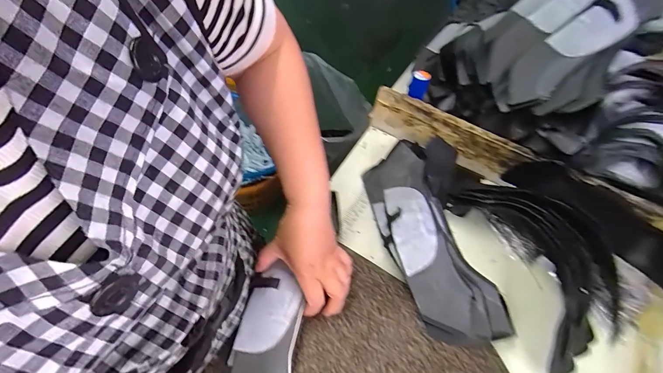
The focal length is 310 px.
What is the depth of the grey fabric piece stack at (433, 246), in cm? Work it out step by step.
Opposite edges: (401, 140), (469, 345)
Actual span ≈ 33.2 cm
Apparent span = √((469 - 401)² + (345 - 140)²) = 216 px
Distance from the camera = focal length · actual span / apparent span = 310 · 33.2 / 216 = 47.6 cm
